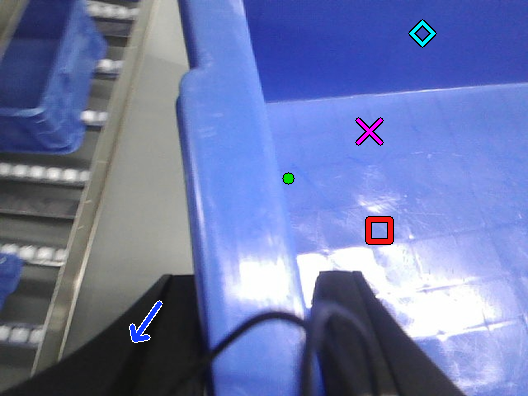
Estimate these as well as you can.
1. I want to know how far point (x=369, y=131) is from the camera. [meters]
The depth of point (x=369, y=131) is 0.310 meters.
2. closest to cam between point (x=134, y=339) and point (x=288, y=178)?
For point (x=134, y=339) versus point (x=288, y=178), closer to the camera is point (x=134, y=339).
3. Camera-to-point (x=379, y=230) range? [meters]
The distance between the lens and point (x=379, y=230) is 0.283 meters.
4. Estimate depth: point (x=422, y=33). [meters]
In camera coordinates, point (x=422, y=33) has a depth of 0.272 meters.
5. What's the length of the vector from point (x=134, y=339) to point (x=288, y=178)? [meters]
Measured point to point, point (x=134, y=339) and point (x=288, y=178) are 0.217 meters apart.
